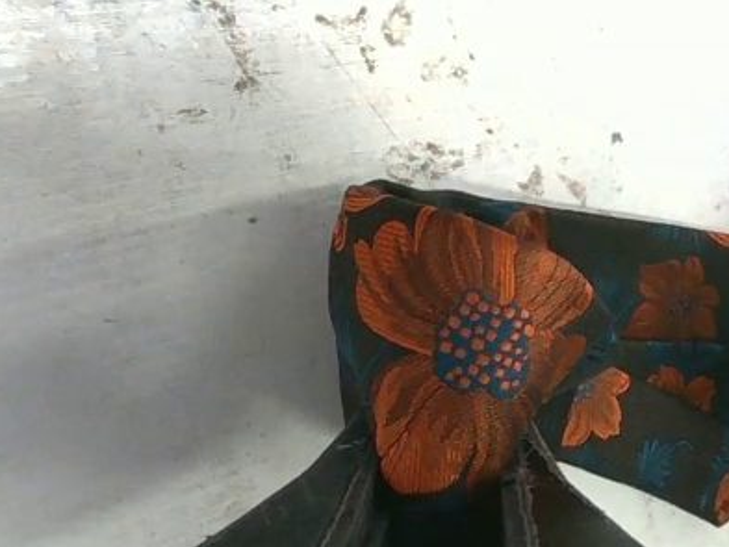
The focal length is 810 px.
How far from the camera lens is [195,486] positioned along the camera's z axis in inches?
7.24

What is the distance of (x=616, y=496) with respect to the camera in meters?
0.25

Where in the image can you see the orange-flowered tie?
(475, 327)

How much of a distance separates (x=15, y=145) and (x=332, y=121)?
0.06 m

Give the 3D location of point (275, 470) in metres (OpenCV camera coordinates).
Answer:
(-0.021, 0.047, 0.193)

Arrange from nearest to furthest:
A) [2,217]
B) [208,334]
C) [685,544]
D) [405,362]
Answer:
1. [405,362]
2. [2,217]
3. [208,334]
4. [685,544]

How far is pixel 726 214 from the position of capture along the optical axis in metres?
0.26

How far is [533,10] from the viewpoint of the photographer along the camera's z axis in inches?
8.16

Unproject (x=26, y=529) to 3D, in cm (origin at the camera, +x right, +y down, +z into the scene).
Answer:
(-6.7, 5.2, 16.9)

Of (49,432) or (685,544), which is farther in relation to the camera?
(685,544)

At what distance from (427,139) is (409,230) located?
8.1 cm

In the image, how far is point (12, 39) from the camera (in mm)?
156

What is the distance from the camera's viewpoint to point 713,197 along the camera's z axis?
0.822 ft

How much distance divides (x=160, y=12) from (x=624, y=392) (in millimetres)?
158

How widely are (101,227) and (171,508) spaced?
0.06m

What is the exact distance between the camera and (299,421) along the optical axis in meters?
0.19

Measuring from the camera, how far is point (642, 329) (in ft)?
0.77

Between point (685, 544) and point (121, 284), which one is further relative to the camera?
point (685, 544)
